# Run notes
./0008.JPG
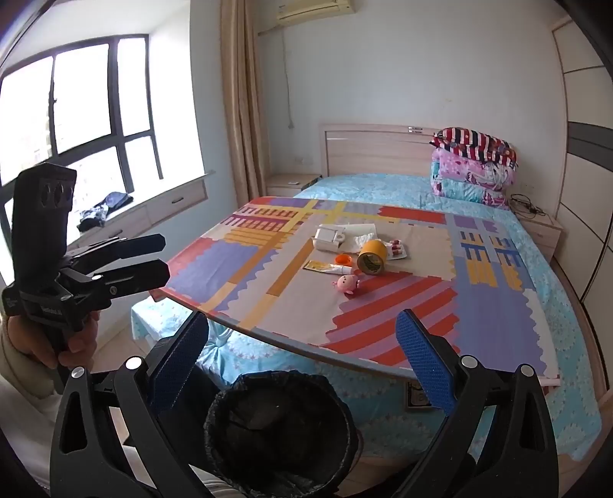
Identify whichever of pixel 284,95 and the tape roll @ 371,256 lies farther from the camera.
It's pixel 284,95.
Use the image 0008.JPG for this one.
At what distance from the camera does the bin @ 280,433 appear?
About 0.385 meters.
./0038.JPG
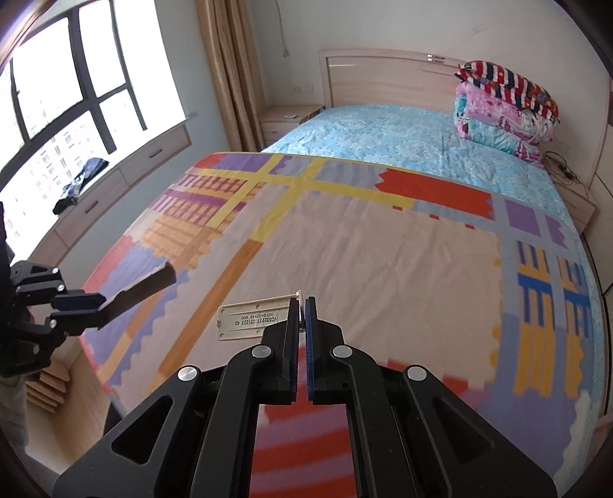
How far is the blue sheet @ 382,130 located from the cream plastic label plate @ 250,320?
They're about 1.313 meters apart.
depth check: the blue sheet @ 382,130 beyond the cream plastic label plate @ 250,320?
Yes.
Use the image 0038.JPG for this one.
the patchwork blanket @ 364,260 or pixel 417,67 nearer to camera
Closer: the patchwork blanket @ 364,260
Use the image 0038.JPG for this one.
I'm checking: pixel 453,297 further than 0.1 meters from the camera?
Yes.
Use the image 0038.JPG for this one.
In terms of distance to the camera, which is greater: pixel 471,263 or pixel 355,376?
Pixel 471,263 is more distant.
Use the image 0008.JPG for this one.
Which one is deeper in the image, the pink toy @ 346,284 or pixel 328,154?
Pixel 328,154 sits farther back.
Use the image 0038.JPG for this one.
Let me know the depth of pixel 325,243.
It's roughly 0.272 meters from the lens.
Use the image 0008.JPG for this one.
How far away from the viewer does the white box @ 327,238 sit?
Roughly 0.459 meters.
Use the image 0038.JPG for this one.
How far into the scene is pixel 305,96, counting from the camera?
It's 1.763 meters away.
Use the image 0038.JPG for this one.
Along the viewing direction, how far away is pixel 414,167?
Roughly 0.815 meters from the viewpoint.
